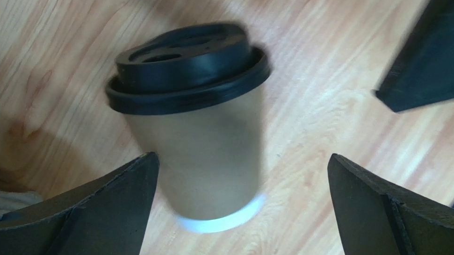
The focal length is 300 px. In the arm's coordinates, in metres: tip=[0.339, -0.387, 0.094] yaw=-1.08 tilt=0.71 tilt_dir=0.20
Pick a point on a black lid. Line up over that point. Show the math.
Black lid: at (187, 69)
Spot straight below the gripper: (239, 157)
Gap right in the image ≈ -0.026 m
Gap up in the image ≈ 0.045 m
Image right, in the arm's axes = (cos(yaw), sin(yaw)) = (cos(-1.08), sin(-1.08)) = (0.471, -0.882)
Image up, in the arm's axes = (-sin(yaw), cos(yaw)) = (0.882, 0.471)
Move = gap right × image right + gap up × image up = -0.026 × (0.471, -0.882) + 0.045 × (0.882, 0.471) = (0.027, 0.044) m
New position = tip + move = (0.339, -0.387) + (0.027, 0.044) = (0.366, -0.343) m
Length of the move = √(0.027² + 0.044²) = 0.052 m
Lined up before the move (within 0.02 m)? 0.052 ≥ 0.02, so no
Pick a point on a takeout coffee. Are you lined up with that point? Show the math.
Takeout coffee: at (197, 150)
Spot straight below the gripper: (239, 157)
Gap right in the image ≈ -0.022 m
Gap up in the image ≈ 0.006 m
Image right, in the arm's axes = (cos(yaw), sin(yaw)) = (cos(-1.08), sin(-1.08)) = (0.471, -0.882)
Image up, in the arm's axes = (-sin(yaw), cos(yaw)) = (0.882, 0.471)
Move = gap right × image right + gap up × image up = -0.022 × (0.471, -0.882) + 0.006 × (0.882, 0.471) = (-0.005, 0.022) m
New position = tip + move = (0.339, -0.387) + (-0.005, 0.022) = (0.334, -0.365) m
Length of the move = √((-0.005)² + 0.022²) = 0.023 m
Lined up (within 0.02 m)? 0.023 ≥ 0.02, so no
